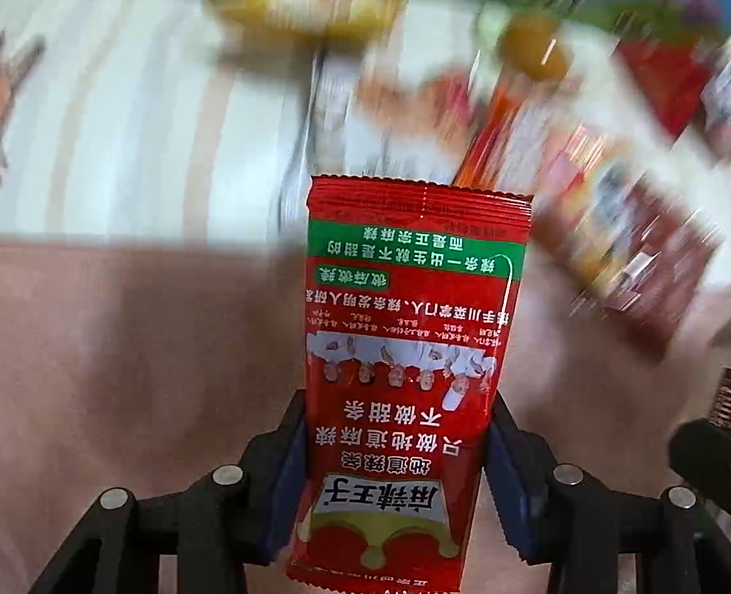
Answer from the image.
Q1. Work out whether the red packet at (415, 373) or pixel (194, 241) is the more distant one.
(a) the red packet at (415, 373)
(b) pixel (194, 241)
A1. (b)

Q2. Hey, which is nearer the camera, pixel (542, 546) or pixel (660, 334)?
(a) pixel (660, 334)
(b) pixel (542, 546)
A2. (b)

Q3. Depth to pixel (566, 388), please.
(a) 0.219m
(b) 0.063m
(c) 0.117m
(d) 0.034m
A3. (a)

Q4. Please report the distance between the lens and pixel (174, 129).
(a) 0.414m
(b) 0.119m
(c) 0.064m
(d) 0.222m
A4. (d)

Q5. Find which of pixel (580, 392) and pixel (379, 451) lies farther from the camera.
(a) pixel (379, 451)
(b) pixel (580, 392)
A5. (b)

